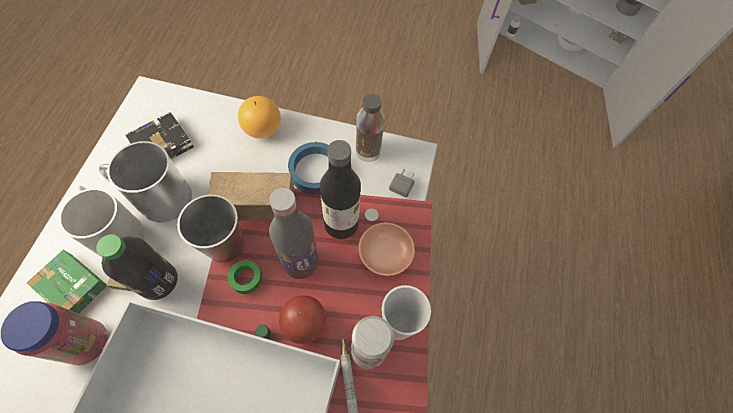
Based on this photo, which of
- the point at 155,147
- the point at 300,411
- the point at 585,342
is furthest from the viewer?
the point at 585,342

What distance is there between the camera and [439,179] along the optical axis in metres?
1.87

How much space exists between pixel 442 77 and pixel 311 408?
1805 millimetres

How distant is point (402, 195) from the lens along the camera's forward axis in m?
0.78

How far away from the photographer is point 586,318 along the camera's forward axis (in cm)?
163.3

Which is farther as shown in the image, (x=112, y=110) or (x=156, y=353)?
(x=112, y=110)

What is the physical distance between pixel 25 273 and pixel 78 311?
0.394ft

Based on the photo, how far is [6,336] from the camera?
1.731 ft

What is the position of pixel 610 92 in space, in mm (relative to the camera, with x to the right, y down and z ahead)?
(1149, -537, 2049)

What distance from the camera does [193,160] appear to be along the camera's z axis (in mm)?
802

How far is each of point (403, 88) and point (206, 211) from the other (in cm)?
156.3

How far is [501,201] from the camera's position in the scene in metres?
1.83

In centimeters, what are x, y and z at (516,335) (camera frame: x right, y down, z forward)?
(54.9, 47.2, 159.4)

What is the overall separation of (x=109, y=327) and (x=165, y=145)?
318mm

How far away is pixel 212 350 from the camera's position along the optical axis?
65.6 cm

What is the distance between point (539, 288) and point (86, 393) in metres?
1.51

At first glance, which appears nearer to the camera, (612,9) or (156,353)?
(156,353)

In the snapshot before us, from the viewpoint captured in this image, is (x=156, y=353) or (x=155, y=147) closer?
(x=156, y=353)

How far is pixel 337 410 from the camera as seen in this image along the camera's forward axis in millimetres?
630

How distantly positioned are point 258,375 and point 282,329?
0.08 meters

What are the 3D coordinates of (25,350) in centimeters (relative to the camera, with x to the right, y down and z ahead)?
(-40.9, 17.2, 52.3)

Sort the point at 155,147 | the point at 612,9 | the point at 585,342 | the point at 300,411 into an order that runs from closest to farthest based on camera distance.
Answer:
the point at 300,411 → the point at 155,147 → the point at 585,342 → the point at 612,9

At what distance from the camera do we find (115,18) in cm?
219.9
